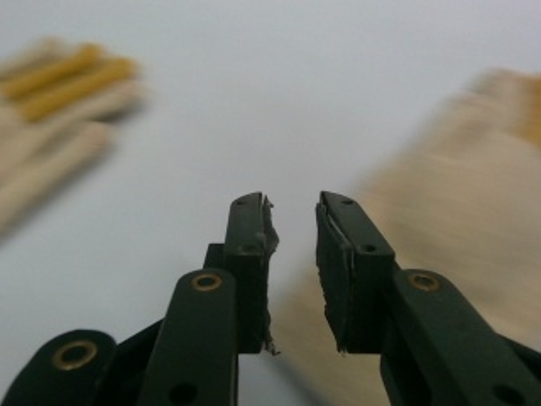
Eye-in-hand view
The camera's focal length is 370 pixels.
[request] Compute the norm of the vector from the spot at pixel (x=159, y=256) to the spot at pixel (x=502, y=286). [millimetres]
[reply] Around 138 millimetres
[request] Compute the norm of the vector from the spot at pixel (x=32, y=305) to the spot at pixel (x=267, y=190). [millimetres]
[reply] Around 112 millimetres
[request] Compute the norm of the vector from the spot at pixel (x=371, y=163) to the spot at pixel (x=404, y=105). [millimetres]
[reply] Around 48 millimetres
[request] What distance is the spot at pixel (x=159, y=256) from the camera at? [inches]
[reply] Around 6.3 inches
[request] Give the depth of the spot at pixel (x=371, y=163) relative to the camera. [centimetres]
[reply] Around 18.6 centimetres
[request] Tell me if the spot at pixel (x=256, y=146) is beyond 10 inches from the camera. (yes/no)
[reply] No
